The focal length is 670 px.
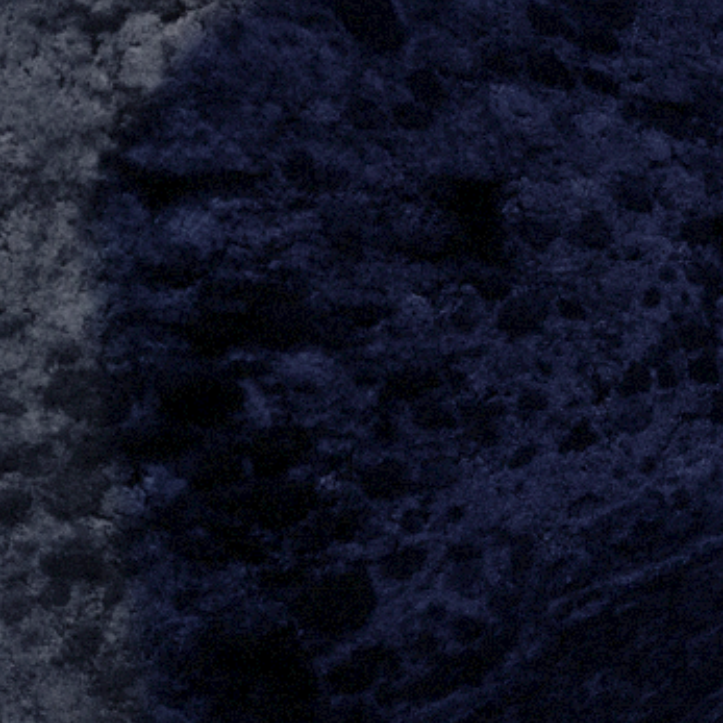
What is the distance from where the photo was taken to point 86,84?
2.18 metres

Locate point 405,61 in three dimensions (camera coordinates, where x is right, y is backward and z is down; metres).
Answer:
(0.17, -2.35, -0.96)

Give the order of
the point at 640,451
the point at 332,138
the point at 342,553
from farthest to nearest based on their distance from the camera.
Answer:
the point at 640,451
the point at 332,138
the point at 342,553

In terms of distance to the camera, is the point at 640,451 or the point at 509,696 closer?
the point at 509,696

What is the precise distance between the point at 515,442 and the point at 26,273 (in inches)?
65.5

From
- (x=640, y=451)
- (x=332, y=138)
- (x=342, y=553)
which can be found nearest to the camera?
(x=342, y=553)

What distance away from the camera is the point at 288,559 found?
201 centimetres

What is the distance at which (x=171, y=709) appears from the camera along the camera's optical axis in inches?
83.5

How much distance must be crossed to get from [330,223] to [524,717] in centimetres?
187

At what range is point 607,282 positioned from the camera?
2623 millimetres

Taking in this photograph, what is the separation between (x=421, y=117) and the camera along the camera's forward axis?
235cm

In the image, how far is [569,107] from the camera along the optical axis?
103 inches

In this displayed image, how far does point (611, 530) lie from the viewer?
8.26 feet

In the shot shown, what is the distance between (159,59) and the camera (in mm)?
2108

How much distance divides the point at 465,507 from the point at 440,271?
0.82m

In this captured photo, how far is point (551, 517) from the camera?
240cm

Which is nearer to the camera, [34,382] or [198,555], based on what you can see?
[198,555]

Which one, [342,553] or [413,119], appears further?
[413,119]

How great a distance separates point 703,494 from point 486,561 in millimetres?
1186

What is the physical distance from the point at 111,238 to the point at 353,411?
0.86 meters

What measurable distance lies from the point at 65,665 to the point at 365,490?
1154mm

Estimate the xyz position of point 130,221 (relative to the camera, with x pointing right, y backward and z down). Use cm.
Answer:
(-65, -214, -38)

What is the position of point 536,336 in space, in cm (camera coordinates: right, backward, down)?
(67, -246, -8)
